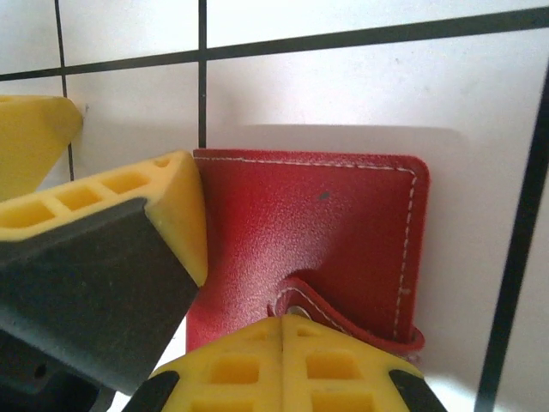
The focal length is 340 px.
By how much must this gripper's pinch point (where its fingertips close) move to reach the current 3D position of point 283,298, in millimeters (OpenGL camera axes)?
(1, 9, -5)

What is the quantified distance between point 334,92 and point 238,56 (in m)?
0.037

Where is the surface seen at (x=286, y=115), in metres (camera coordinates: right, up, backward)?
(0.004, 0.029, -0.104)

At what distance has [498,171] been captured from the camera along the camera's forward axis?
0.248 ft

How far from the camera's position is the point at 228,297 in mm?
114

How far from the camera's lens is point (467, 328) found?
0.278 ft

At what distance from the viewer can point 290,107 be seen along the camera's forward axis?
0.103 m

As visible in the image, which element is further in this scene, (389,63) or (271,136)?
(271,136)

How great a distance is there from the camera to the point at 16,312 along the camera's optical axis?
0.061 meters

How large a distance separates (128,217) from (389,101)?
6.9 centimetres

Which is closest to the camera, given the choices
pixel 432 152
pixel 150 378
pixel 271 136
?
pixel 150 378

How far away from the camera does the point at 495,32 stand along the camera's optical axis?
7.2 cm

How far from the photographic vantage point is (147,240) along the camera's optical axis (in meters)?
0.081

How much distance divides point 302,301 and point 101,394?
0.062 metres

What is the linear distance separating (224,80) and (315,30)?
36 mm

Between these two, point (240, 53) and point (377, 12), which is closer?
point (377, 12)

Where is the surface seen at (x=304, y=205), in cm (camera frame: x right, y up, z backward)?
(0.8, 0.1, -9.1)

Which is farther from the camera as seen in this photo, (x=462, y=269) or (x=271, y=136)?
(x=271, y=136)

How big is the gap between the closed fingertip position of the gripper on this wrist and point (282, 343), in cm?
2.1

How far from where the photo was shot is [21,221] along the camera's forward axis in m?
0.075

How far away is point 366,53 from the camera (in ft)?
0.287

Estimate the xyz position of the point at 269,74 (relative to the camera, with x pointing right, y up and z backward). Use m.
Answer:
(-0.001, 0.042, -0.105)

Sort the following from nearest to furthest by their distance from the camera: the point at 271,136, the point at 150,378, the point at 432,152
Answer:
1. the point at 150,378
2. the point at 432,152
3. the point at 271,136

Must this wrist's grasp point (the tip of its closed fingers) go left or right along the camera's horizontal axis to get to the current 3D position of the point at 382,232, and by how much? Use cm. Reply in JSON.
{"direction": "right", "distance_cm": 2.3}

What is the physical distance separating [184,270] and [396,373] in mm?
60

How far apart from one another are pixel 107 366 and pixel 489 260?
0.096 m

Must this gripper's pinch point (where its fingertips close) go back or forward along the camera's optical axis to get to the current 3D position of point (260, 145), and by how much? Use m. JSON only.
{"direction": "forward", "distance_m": 0.018}
